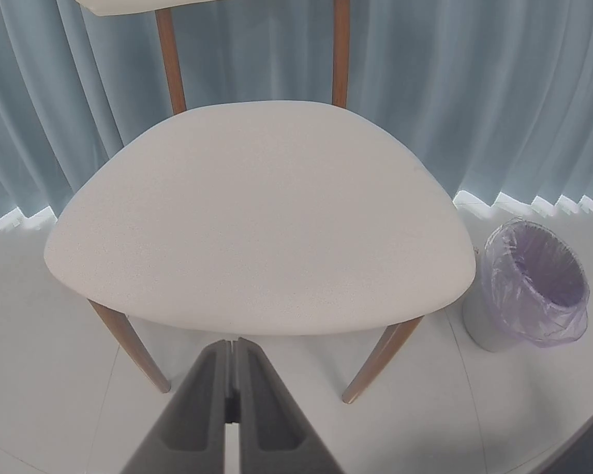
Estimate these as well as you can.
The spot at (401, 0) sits 46.6 centimeters from the camera.
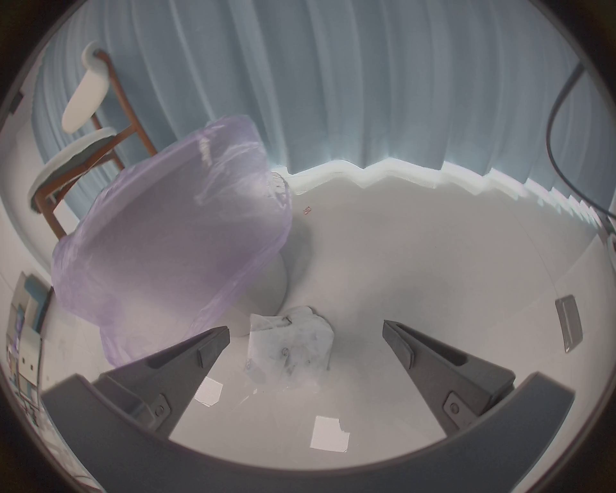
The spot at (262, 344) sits 15.3 centimeters from the camera.
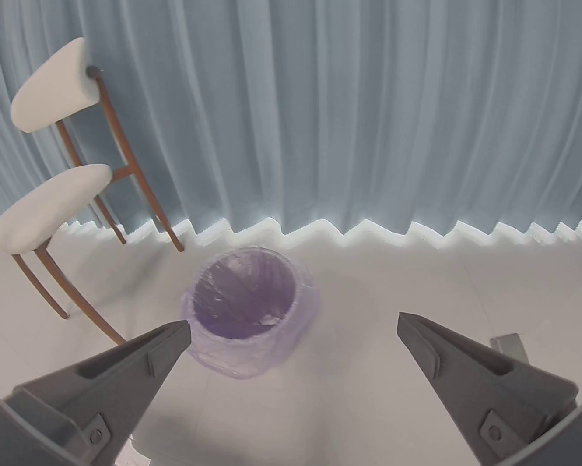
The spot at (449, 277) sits 70.3 centimeters from the camera.
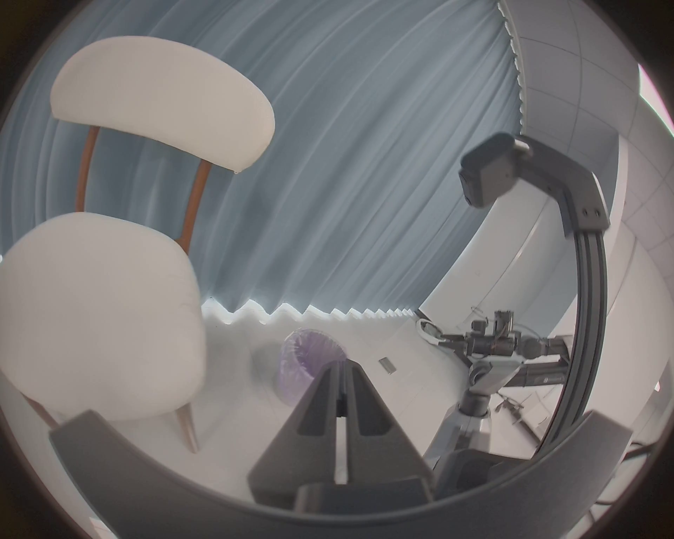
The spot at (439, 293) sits 211.0 centimeters from the camera.
